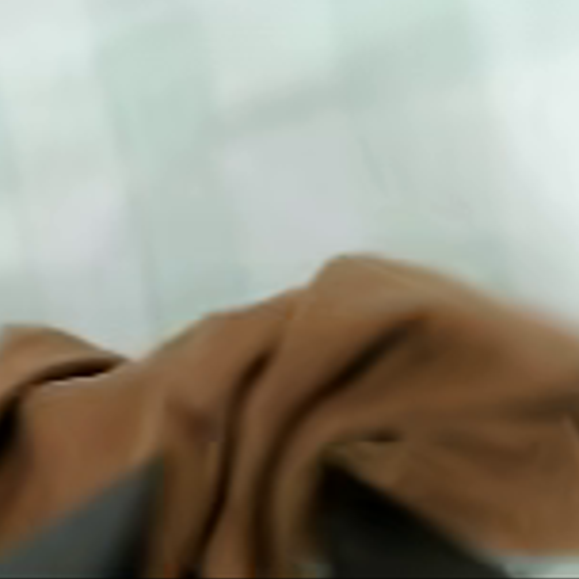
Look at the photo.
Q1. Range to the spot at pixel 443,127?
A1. 0.254 meters

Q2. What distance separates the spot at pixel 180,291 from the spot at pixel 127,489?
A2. 0.130 meters

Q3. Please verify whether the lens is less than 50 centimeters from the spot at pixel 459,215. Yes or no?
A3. Yes

